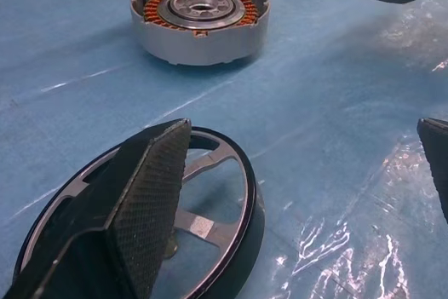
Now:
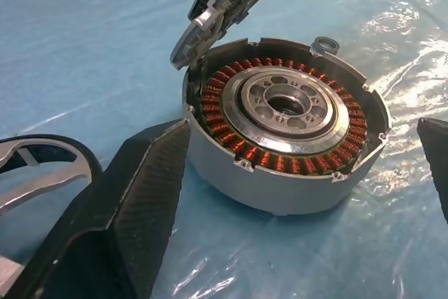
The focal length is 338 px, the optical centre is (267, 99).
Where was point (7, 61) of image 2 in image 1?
[114, 68]
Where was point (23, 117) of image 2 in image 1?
[142, 114]
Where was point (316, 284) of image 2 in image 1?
[415, 243]
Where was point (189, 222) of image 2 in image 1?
[299, 195]
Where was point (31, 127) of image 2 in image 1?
[151, 122]
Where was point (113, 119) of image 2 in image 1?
[215, 113]
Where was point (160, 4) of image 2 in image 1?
hidden
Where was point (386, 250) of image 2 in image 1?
out of view
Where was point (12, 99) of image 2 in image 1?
[128, 100]
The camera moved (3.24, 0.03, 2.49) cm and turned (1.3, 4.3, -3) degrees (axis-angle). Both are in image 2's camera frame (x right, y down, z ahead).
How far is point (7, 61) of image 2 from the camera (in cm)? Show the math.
Match in image 1: (114, 68)
Lens distortion: too large to triangulate
Depth ~ 18.9 cm
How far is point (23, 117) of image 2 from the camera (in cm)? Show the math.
Match in image 1: (142, 114)
Lens distortion: too large to triangulate
Depth ~ 16.1 cm
